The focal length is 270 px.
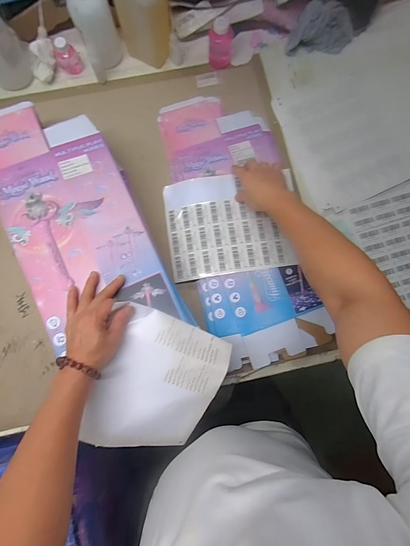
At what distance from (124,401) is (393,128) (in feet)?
2.629

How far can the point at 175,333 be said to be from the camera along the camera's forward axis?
0.421m

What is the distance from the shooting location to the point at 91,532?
0.477 meters

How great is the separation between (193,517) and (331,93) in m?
0.820

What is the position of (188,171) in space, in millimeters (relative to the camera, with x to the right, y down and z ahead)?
(-34, -214, 561)

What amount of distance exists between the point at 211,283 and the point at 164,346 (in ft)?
0.552

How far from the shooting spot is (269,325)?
0.512 meters

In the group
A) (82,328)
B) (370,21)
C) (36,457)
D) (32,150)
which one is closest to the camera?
(36,457)

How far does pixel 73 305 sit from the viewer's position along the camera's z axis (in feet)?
1.351

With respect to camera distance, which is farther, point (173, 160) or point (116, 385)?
point (173, 160)

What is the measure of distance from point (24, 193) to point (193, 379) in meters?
0.416

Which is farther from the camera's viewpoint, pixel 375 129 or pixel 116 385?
pixel 375 129

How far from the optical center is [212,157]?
0.569 m

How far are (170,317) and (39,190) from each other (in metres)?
0.308

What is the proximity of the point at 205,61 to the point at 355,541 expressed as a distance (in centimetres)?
84.8

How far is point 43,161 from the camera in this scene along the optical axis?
1.518 ft

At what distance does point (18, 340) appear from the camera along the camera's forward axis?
0.554 metres

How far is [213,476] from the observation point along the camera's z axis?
30.5cm

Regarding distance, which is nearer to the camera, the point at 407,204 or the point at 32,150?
the point at 32,150

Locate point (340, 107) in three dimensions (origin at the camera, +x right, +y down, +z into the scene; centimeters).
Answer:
(31.5, -38.6, 61.4)

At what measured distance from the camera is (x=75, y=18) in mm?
540

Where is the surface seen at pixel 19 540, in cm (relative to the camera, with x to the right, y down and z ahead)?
(-16.5, 23.9, 24.0)

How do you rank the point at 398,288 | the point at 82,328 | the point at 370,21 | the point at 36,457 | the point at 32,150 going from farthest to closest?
the point at 370,21, the point at 398,288, the point at 32,150, the point at 82,328, the point at 36,457
